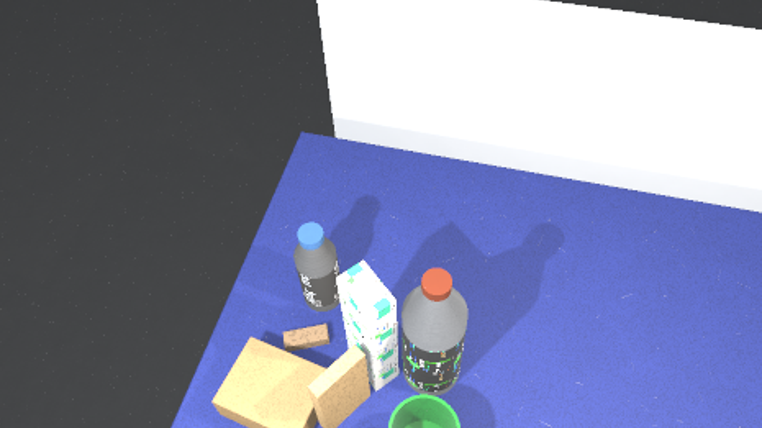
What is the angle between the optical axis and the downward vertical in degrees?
34 deg.

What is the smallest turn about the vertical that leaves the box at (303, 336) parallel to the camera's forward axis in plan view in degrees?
82 deg.

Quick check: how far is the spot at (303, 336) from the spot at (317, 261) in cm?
11.5 centimetres.

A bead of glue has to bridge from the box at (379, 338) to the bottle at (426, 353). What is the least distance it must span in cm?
0.6 centimetres.

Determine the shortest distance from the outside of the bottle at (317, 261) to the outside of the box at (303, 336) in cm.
2.4 centimetres.

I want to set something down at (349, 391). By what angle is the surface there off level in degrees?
90 deg.

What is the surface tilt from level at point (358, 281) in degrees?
0 deg.

